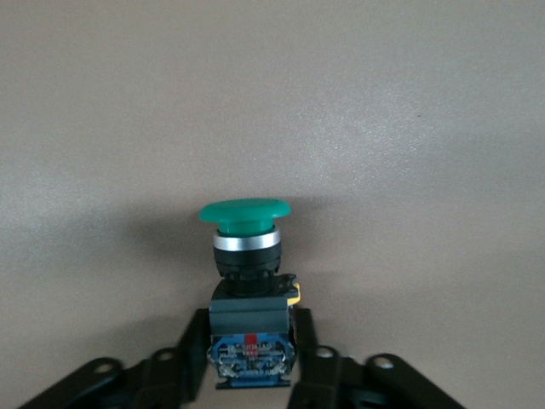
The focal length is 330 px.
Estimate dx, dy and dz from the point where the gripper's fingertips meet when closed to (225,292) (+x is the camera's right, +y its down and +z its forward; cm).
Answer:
(-1.0, -2.3, -2.6)

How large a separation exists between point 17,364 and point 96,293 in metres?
0.06

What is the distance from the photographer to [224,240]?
0.13 meters

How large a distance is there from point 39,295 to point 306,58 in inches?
6.78

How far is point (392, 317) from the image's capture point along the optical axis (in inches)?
6.20

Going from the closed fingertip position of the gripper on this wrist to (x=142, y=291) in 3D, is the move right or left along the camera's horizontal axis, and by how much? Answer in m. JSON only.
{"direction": "left", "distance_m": 0.053}

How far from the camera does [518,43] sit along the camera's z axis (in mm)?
149

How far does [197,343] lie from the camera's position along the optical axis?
0.434 feet

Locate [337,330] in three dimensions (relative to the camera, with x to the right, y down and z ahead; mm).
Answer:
(30, 60, 158)

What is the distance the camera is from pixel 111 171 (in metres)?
0.16

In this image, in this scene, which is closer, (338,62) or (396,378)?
(396,378)

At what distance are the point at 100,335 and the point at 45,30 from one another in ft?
0.48

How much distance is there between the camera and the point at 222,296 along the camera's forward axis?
0.13 meters

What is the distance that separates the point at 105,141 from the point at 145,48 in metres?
0.05

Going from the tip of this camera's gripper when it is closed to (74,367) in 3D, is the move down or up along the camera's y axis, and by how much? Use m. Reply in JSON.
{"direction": "down", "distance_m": 0.021}

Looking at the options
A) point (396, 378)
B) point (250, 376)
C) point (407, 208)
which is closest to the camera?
point (396, 378)

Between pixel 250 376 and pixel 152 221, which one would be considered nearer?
pixel 250 376

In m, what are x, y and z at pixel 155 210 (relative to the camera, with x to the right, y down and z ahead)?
(-0.057, 0.002, 0.157)

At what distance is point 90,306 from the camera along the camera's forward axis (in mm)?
161

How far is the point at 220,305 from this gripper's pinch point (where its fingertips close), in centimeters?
4.0

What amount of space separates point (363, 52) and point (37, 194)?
0.17 m

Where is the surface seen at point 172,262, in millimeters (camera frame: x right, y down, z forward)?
(-49, 27, 158)

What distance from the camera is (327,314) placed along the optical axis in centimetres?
15.8

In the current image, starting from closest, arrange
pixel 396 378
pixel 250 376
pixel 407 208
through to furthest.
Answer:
pixel 396 378, pixel 250 376, pixel 407 208

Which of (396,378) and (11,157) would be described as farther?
(11,157)

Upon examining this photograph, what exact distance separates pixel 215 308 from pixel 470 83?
0.15 metres

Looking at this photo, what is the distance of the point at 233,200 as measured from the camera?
0.15m
